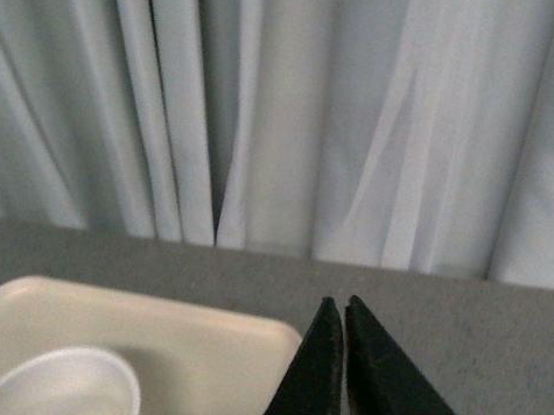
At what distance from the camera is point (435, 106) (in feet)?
1.216

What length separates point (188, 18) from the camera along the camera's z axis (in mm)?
380

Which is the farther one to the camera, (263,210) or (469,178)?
(263,210)

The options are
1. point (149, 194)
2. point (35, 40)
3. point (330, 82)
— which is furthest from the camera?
point (149, 194)

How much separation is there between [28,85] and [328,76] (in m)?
0.302

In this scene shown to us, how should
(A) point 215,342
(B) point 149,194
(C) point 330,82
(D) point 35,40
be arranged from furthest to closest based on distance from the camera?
(B) point 149,194 → (D) point 35,40 → (A) point 215,342 → (C) point 330,82

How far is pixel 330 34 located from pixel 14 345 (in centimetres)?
39.0

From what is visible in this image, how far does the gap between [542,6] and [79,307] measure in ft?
1.590

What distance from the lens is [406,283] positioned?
0.484 meters

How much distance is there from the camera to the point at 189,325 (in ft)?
1.454

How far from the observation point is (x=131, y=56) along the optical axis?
16.26 inches

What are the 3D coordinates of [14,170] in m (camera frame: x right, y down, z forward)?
(-0.308, -0.043, 0.560)

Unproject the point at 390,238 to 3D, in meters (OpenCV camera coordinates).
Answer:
(0.114, 0.031, 0.463)

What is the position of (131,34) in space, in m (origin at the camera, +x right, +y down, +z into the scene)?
(-0.123, -0.147, 0.400)

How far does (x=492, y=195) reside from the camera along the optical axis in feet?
1.449

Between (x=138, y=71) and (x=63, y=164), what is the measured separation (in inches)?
7.06

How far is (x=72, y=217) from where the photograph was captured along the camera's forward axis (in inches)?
22.43

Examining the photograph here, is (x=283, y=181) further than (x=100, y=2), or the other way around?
(x=283, y=181)

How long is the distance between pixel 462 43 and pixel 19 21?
15.55 inches

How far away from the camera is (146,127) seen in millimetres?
455

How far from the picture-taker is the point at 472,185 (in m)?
0.438

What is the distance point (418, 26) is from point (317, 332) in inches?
11.67
